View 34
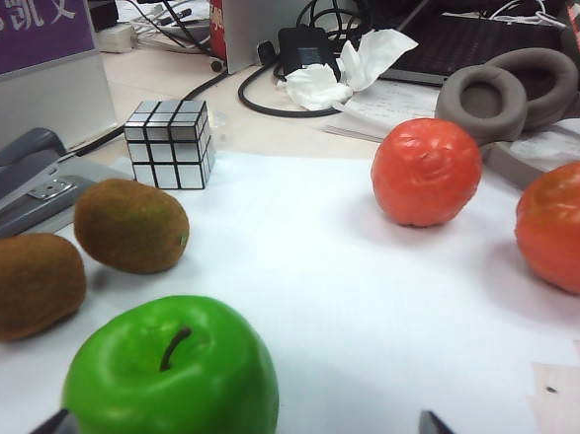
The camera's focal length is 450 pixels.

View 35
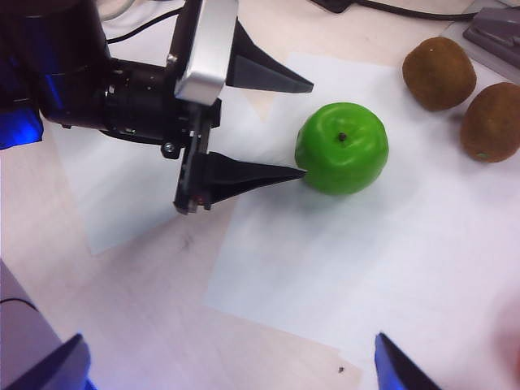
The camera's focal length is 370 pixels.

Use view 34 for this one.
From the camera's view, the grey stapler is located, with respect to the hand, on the left.
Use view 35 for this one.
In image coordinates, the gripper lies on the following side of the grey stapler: left.
